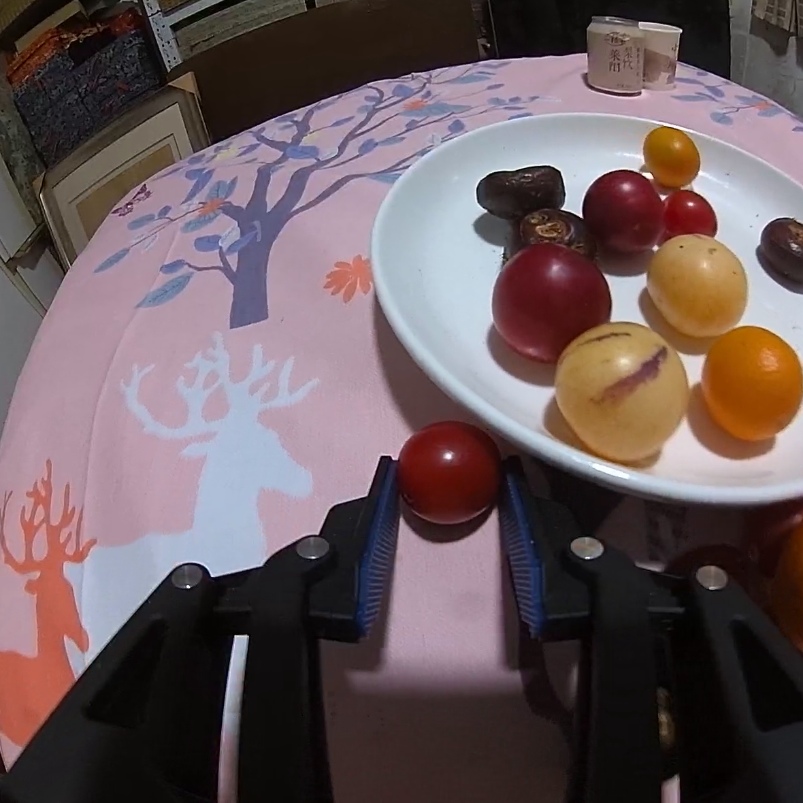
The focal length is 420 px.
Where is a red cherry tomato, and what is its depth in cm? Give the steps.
Pixel: (448, 466)
Edge pixels: (449, 421), (449, 524)
Span in the image = 524 - 421 = 103 px
True span ≈ 2.9 cm
Distance = focal length * true span / span in the image = 420 * 2.9 / 103 = 11.8 cm
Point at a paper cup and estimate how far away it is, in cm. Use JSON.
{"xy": [659, 36], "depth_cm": 31.7}
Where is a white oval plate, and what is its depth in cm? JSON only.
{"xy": [437, 248], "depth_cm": 18.4}
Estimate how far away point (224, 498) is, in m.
0.135
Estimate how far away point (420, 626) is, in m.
0.106
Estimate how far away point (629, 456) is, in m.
0.100
